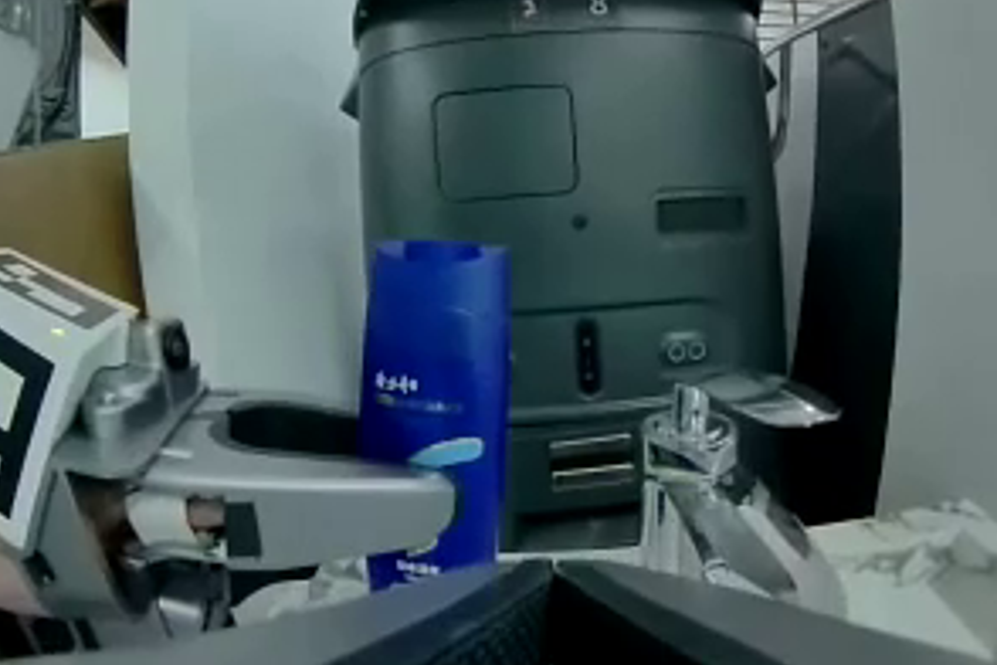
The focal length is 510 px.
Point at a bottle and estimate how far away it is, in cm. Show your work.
Position in the image: (432, 374)
Edge pixels: (361, 413), (506, 413)
Size in the image = 506 - 361 = 145 px
Actual size ≈ 5.2 cm
Depth = focal length · actual size / size in the image = 510 · 5.2 / 145 = 18.3 cm
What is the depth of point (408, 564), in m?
0.166
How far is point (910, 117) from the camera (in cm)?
45.7
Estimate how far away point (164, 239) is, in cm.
49.1
